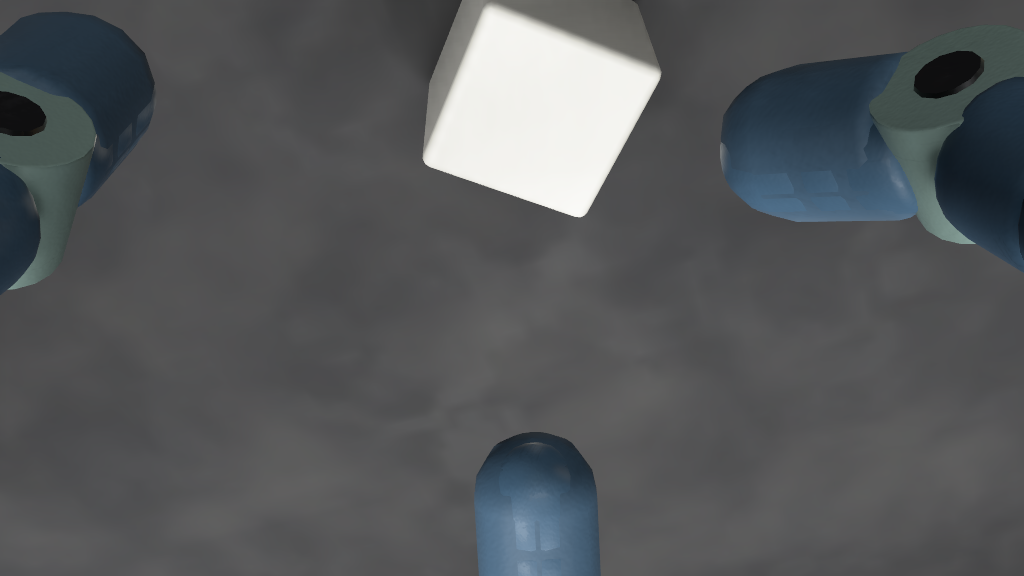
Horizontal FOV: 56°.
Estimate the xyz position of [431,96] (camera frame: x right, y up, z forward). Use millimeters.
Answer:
(-16, 38, 193)

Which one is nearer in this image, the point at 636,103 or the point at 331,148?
the point at 636,103

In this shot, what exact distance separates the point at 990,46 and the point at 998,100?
1.0 centimetres

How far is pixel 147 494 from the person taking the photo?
281 millimetres

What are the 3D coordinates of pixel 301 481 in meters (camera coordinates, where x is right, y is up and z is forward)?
(-0.061, -0.056, 0.280)

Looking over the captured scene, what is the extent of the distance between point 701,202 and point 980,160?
138 mm

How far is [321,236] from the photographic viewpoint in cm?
22.9

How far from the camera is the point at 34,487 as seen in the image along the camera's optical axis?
0.913 ft

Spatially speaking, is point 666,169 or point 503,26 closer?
point 503,26

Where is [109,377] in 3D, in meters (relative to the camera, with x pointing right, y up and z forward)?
(-0.106, -0.024, 0.254)

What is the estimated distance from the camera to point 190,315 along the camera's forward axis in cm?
24.2

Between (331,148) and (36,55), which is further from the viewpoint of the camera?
(331,148)

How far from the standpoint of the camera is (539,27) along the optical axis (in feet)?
0.537

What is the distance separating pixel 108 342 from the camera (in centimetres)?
24.6

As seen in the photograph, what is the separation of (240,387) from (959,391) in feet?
0.642

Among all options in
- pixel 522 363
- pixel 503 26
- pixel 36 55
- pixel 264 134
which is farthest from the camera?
pixel 522 363

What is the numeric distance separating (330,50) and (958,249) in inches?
6.16

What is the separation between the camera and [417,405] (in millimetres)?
263

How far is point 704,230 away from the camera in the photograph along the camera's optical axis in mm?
231

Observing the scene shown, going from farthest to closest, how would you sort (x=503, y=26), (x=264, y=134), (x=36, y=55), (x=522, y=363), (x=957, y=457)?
(x=957, y=457) → (x=522, y=363) → (x=264, y=134) → (x=503, y=26) → (x=36, y=55)

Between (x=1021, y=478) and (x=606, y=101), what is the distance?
0.655 feet

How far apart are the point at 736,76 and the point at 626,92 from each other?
0.152ft

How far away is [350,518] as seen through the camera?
0.290 metres
